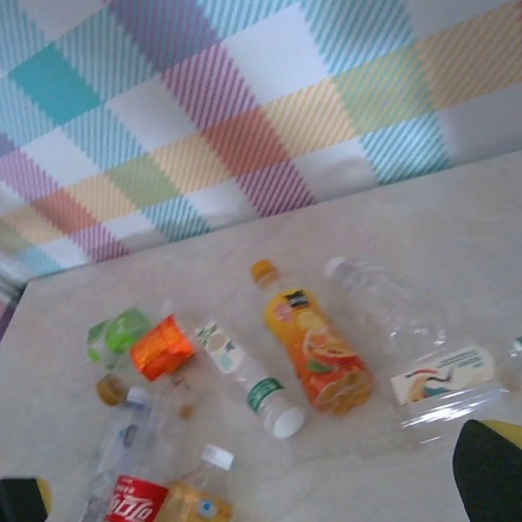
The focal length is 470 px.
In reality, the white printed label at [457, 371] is 2.8 centimetres wide.
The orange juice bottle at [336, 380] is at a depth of 41.8 centimetres.
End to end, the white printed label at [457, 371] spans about 7.9 centimetres.
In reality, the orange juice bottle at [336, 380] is 5.3 centimetres wide.
